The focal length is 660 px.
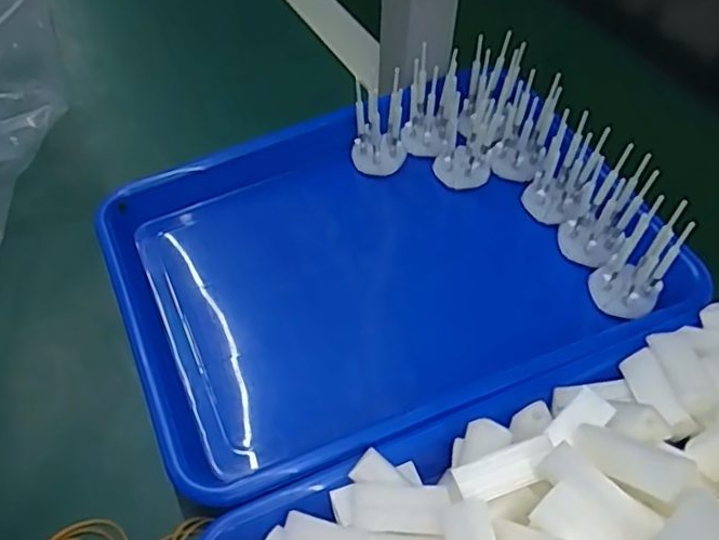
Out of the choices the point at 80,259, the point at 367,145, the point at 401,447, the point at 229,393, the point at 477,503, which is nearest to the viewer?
the point at 477,503

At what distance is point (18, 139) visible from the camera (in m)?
0.465

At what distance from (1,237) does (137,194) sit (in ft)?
0.357

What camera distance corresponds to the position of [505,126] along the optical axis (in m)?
0.482

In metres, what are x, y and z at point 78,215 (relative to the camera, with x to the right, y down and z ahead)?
(-0.209, -0.040, 0.468)

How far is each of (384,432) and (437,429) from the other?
2.7 centimetres

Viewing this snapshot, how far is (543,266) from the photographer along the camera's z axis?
1.475 feet

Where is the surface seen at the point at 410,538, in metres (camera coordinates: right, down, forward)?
(0.022, 0.122, 0.296)

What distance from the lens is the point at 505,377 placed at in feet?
1.195

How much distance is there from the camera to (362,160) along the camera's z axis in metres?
0.493

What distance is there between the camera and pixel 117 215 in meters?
0.452

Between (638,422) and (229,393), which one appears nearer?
(638,422)

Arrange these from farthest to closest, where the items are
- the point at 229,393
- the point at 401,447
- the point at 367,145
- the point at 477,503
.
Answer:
1. the point at 367,145
2. the point at 229,393
3. the point at 401,447
4. the point at 477,503

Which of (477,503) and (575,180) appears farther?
(575,180)

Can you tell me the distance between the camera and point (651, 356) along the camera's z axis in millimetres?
357

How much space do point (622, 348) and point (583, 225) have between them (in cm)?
9.8

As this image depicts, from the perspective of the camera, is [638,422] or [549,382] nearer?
[638,422]

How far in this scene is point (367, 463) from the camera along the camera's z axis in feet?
1.046

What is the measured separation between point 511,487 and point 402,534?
0.174 feet

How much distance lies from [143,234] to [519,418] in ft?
0.953

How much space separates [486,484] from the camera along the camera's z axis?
29.2cm

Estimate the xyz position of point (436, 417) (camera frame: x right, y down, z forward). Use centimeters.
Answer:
(3.9, 7.7, 34.6)
